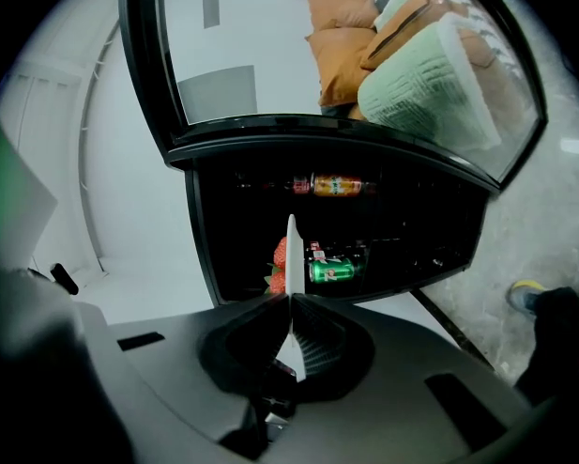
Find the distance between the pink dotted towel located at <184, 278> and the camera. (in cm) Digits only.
not visible
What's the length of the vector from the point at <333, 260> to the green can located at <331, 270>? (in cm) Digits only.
3.1
